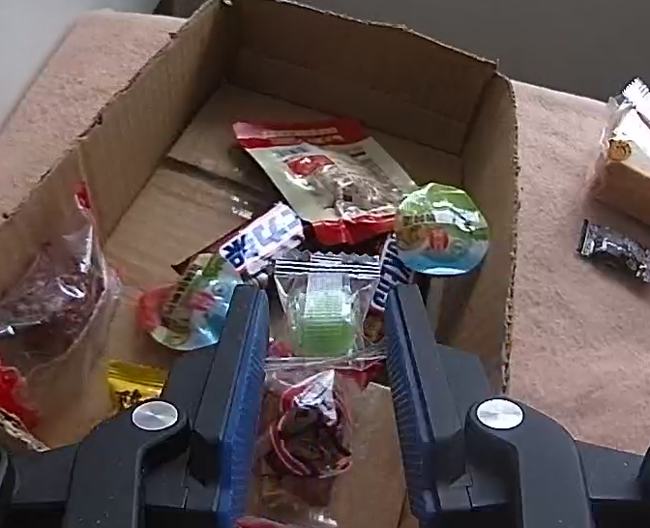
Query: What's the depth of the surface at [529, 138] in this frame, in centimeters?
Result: 36.8 cm
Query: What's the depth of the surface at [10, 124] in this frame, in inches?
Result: 11.8 in
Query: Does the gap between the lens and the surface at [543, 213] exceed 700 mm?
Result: no
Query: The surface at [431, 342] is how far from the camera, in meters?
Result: 0.098 m
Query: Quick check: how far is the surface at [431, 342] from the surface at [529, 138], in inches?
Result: 12.1 in
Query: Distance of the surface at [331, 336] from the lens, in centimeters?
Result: 11.8 cm
